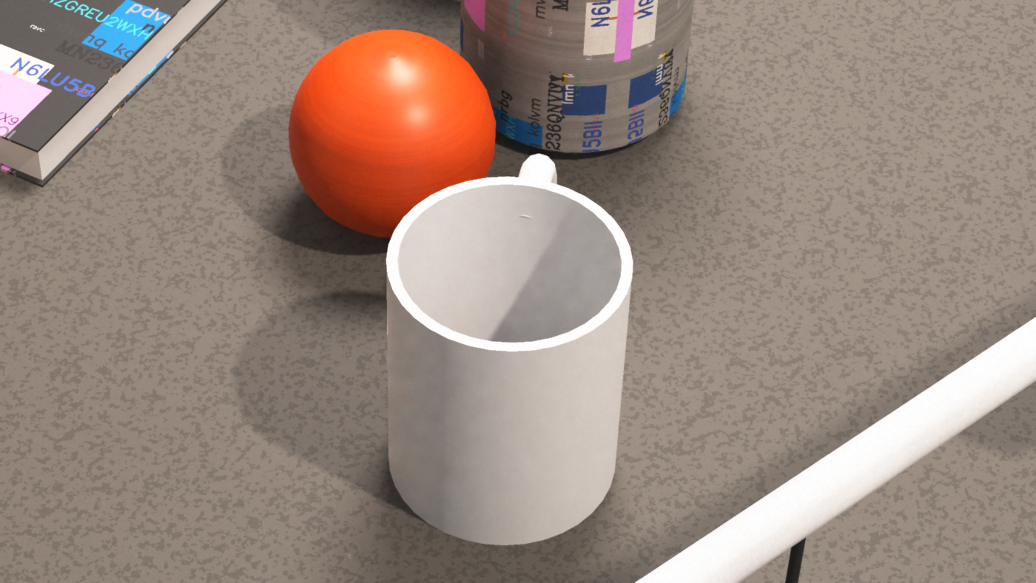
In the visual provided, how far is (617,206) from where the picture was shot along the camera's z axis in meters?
0.840

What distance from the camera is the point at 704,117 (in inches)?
34.37

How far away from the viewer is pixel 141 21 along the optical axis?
87.4 centimetres

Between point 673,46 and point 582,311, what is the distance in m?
0.129

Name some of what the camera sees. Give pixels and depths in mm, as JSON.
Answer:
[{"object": "ball", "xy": [388, 128], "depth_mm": 779}]

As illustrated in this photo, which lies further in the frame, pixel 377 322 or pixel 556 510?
pixel 377 322

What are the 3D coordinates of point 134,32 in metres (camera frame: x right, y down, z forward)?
(-0.132, -0.089, 0.870)

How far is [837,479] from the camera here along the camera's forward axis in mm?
494

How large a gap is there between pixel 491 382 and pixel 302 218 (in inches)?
6.48

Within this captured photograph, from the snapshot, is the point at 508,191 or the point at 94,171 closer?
the point at 508,191

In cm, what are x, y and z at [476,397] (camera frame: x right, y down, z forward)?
(-1.2, 2.9, 69.4)

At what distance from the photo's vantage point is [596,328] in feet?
2.253

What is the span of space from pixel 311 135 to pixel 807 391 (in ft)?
0.572

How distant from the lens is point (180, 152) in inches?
33.56

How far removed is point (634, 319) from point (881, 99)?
0.464 feet

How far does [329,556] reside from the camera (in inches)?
28.89

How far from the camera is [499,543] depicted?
2.421ft

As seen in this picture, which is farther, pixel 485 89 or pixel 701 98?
pixel 701 98
